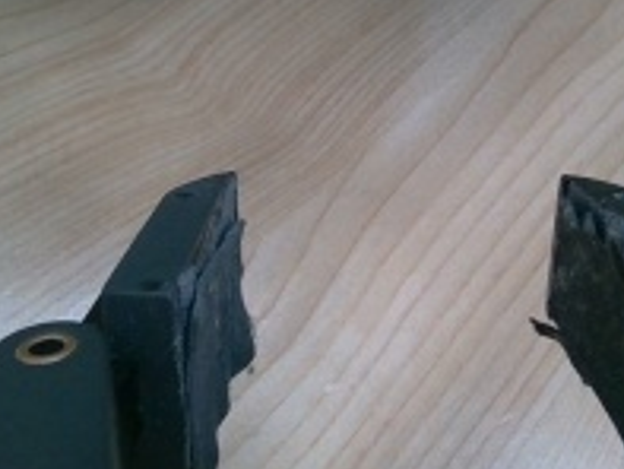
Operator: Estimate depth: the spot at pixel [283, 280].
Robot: approx. 165 mm
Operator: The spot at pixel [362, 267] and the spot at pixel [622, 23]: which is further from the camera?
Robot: the spot at pixel [622, 23]
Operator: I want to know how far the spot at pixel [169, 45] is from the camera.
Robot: approx. 181 mm
